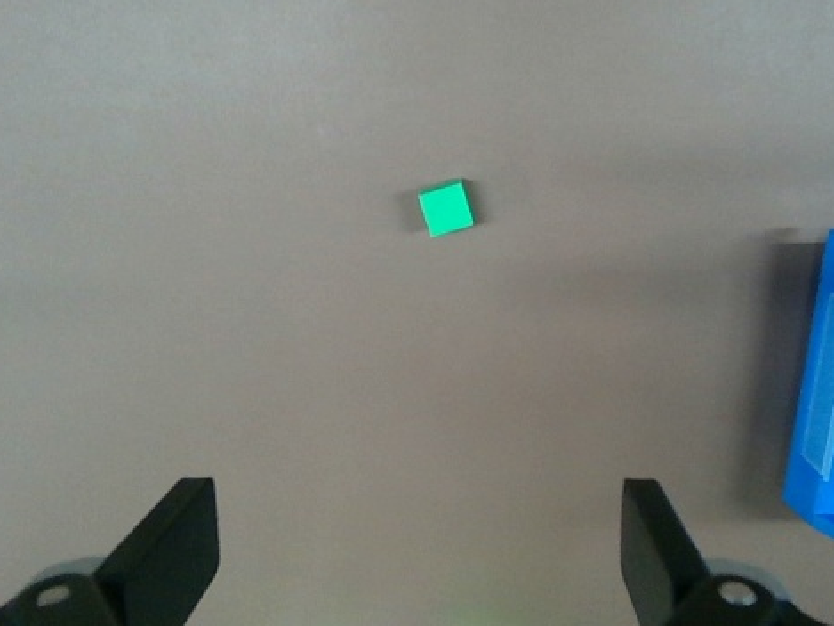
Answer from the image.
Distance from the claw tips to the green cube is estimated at 15.8 inches.
